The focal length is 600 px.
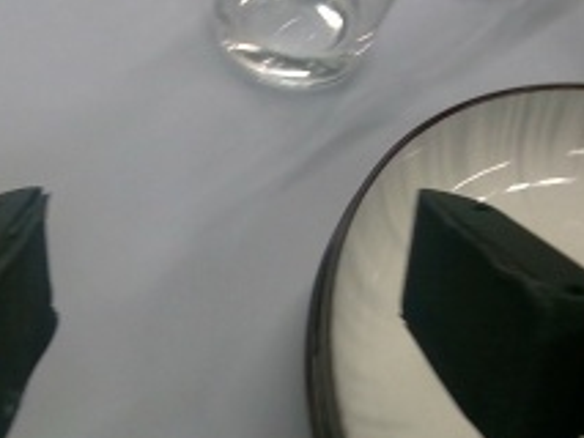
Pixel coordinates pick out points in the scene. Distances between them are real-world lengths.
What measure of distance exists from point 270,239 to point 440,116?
0.214 feet

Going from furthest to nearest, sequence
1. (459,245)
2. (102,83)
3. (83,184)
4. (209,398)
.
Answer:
(102,83) → (83,184) → (209,398) → (459,245)

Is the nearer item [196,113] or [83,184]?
[83,184]

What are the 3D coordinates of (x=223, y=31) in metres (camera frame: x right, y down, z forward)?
(-0.028, -0.075, 0.237)

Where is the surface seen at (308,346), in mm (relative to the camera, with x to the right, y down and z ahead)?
(4, 32, 149)

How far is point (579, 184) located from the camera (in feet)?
0.726

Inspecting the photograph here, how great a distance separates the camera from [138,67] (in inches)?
9.00

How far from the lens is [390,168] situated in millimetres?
177

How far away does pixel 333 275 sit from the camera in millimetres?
153

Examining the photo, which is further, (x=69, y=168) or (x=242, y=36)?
(x=242, y=36)

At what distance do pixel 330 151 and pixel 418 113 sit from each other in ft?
0.141

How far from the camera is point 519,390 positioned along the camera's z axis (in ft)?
0.273

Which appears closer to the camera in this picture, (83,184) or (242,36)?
(83,184)

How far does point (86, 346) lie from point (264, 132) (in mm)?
102

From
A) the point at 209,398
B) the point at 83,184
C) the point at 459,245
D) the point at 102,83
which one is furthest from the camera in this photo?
the point at 102,83

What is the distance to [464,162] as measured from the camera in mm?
197

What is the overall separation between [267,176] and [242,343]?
2.47 inches

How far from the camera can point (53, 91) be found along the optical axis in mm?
214

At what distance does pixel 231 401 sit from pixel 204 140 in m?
0.094

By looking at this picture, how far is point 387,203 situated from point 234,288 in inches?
2.16

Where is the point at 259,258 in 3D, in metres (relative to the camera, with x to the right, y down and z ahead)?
(-0.011, 0.013, 0.199)

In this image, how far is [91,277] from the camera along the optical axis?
182mm

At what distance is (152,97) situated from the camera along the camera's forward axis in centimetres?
22.2
